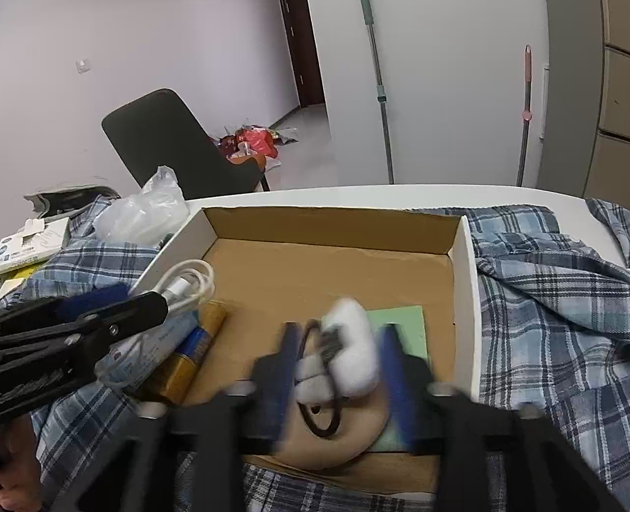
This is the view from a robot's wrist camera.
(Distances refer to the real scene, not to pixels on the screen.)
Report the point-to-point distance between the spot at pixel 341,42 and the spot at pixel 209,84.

165.2 centimetres

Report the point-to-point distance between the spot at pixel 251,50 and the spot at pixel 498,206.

323.7 centimetres

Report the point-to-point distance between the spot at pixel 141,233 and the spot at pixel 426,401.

35.0 centimetres

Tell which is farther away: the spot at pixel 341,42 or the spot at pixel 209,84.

the spot at pixel 209,84

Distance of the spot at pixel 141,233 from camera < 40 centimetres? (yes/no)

yes

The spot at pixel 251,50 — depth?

257.6 centimetres

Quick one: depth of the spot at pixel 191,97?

198.6 centimetres

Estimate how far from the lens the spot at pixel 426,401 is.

7.2 centimetres

